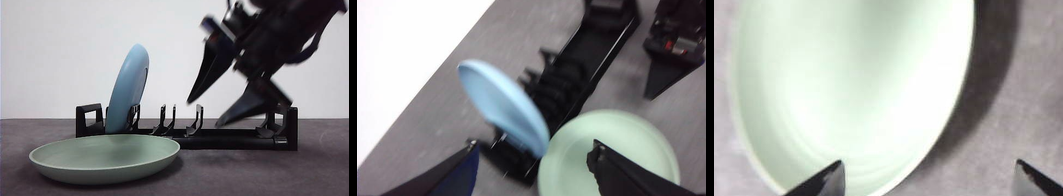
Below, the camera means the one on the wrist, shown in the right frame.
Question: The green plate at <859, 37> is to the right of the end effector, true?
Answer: No.

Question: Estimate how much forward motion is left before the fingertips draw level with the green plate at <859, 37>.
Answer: The green plate at <859, 37> is 14.7 cm ahead.

